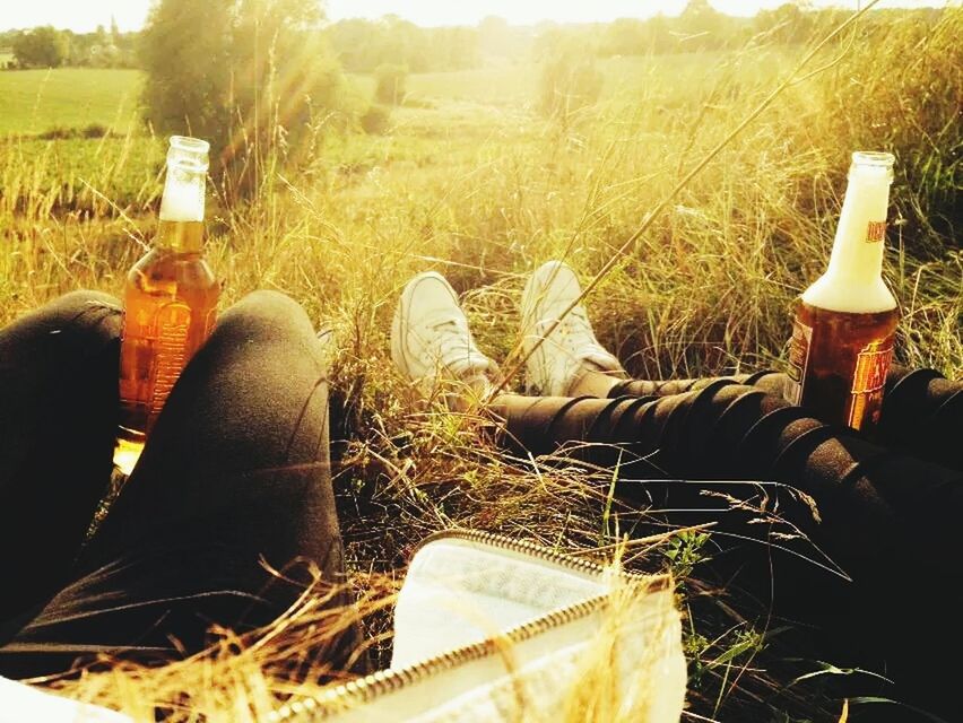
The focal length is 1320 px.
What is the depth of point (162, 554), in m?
0.830
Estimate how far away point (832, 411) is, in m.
1.039
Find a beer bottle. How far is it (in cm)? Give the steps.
Location: (166, 298)
Edges: (128, 470), (198, 140)
Size in pixels = sqrt((198 - 128)^2 + (470 - 140)^2) = 337 px
Physical size ≈ 26.0 cm
Depth = focal length * physical size / size in pixels = 1320 * 26.0 / 337 = 101.8 cm
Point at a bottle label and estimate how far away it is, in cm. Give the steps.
Location: (168, 350)
Edges: (157, 414), (178, 302)
Size in pixels = sqrt((178 - 157)^2 + (414 - 302)^2) = 114 px
Physical size ≈ 8.7 cm
Depth = focal length * physical size / size in pixels = 1320 * 8.7 / 114 = 100.7 cm
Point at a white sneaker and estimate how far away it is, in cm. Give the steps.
Location: (564, 337)
Edges: (545, 263), (570, 391)
Size in pixels = sqrt((570 - 545)^2 + (391 - 263)^2) = 130 px
Physical size ≈ 15.2 cm
Depth = focal length * physical size / size in pixels = 1320 * 15.2 / 130 = 154.3 cm
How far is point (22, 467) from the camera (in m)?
0.976
